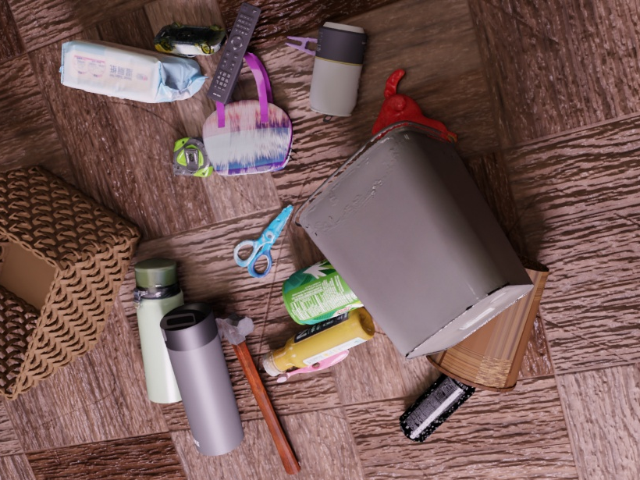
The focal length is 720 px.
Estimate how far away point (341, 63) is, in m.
0.929
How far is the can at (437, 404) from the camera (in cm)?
107.2
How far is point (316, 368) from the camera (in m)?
1.127
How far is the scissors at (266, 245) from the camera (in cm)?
109.4
